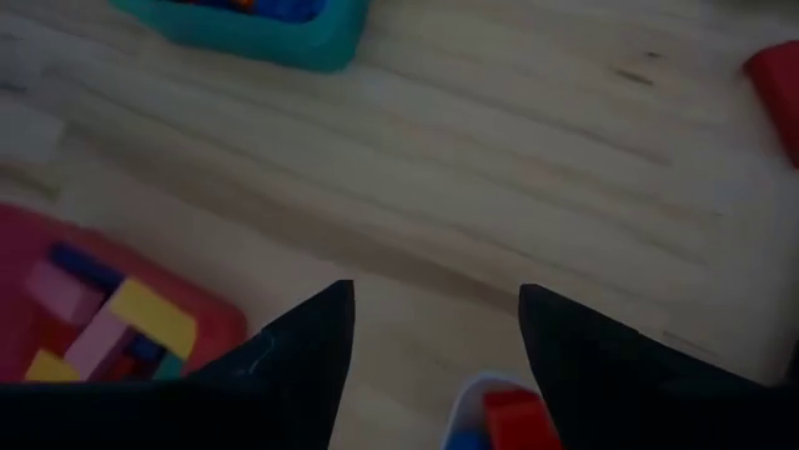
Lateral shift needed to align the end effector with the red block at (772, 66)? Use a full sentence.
For the fingers to line up with the red block at (772, 66), the hand should shift 21.4cm right.
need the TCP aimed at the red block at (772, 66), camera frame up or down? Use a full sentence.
Per the wrist feed, pointing the jaws at the red block at (772, 66) needs a move up.
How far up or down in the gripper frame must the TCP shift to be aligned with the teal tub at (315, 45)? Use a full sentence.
To line the gripper up with the teal tub in its own frame, it must move 7.4cm up.
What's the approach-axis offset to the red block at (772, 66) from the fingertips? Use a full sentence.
Depth-wise, along the approach, the red block at (772, 66) lies in front of the fingers by 17.0cm.
